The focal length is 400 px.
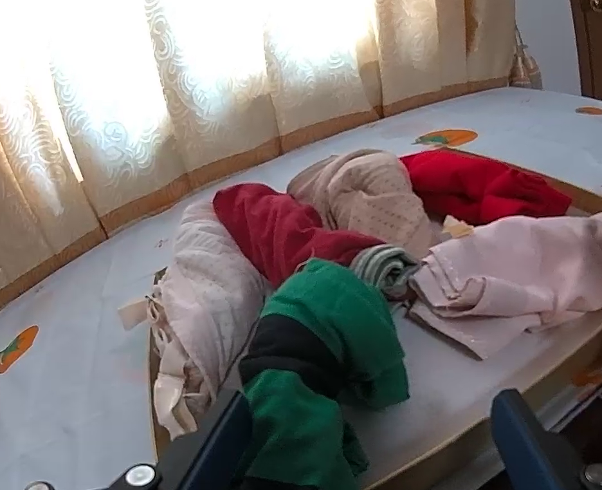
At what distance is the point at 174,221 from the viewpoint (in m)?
0.51

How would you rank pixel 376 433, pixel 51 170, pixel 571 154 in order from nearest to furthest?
pixel 376 433, pixel 571 154, pixel 51 170

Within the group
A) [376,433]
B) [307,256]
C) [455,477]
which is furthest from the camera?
[307,256]

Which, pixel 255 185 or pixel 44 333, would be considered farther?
pixel 44 333

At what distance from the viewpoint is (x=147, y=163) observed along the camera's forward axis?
550mm

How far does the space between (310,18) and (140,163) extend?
0.33m

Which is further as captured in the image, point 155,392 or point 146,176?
point 146,176

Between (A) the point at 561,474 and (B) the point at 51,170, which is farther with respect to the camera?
(B) the point at 51,170

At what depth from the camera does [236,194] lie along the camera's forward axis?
27.9 centimetres

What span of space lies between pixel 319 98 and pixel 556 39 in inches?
24.07

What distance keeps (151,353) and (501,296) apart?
191 mm

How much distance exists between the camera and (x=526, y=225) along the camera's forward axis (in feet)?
0.61

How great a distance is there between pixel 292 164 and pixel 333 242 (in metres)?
0.37

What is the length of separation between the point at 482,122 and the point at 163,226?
1.523 ft

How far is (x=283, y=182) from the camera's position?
49.7cm

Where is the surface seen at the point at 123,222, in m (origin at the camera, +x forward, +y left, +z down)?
(0.569, 0.276, -0.041)

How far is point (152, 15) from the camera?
0.46m

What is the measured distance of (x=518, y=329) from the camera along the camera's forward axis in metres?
0.17

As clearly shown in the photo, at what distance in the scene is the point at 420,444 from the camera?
143 millimetres

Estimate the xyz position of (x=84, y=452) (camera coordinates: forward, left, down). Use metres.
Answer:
(0.196, 0.143, 0.121)

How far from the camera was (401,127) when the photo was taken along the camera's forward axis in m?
0.57

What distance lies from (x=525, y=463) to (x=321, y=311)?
95 millimetres

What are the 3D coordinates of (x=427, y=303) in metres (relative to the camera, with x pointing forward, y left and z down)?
(0.190, -0.064, 0.029)
